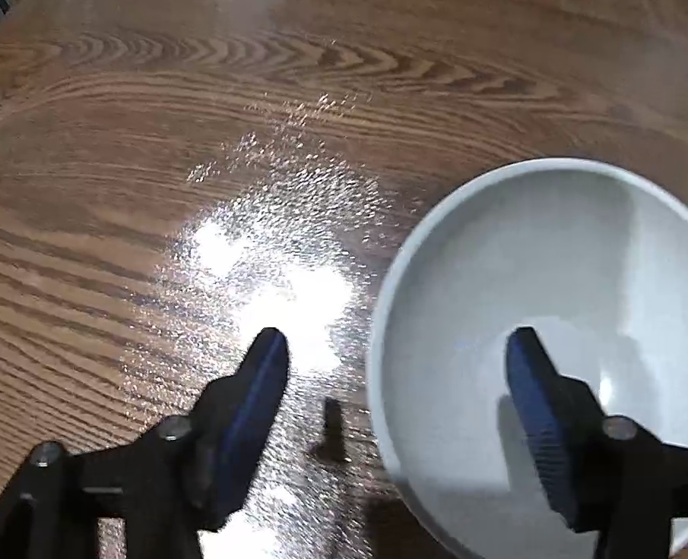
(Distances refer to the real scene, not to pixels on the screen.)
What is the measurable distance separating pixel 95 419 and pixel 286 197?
13.4 cm

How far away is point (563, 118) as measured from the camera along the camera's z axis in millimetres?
219

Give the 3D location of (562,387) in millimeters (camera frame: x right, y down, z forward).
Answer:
(45, 24, 88)

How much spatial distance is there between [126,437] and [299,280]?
103 millimetres

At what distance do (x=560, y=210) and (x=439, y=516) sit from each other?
11.0 centimetres

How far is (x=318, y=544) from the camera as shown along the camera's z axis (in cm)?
16.1

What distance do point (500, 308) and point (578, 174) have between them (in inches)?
2.34

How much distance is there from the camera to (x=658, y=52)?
0.237 meters

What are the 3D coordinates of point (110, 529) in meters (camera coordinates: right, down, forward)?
(-0.102, 0.109, 0.161)

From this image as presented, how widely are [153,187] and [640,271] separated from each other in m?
0.220

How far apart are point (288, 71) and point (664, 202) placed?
19.4cm

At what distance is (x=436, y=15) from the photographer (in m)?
0.245

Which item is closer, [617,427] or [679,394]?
[617,427]

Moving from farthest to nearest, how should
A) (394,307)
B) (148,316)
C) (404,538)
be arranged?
(148,316) > (404,538) > (394,307)

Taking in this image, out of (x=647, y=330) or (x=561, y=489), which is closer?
(x=561, y=489)

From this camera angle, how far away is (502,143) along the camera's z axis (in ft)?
0.703

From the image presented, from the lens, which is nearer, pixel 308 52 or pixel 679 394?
pixel 679 394

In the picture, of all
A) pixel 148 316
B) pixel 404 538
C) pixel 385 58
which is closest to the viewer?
pixel 404 538

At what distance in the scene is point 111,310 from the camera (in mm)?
192

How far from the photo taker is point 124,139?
22.1 centimetres

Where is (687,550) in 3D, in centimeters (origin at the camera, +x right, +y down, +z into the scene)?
(15.1, 13.5, 14.6)

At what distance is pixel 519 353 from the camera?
0.105 metres

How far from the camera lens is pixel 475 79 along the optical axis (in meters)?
0.228
